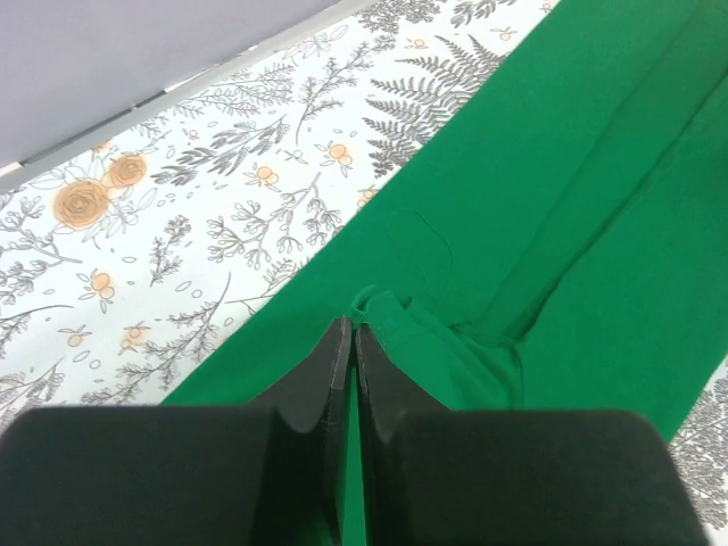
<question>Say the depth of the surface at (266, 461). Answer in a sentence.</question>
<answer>The depth of the surface at (266, 461) is 1.3 inches.</answer>
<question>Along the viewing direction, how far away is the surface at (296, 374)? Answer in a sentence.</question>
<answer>From where the picture was taken, the surface at (296, 374) is about 3.8 inches away.</answer>
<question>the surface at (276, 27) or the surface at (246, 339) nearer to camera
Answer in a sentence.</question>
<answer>The nearer to the camera, of the surface at (276, 27) and the surface at (246, 339), is the surface at (246, 339).</answer>
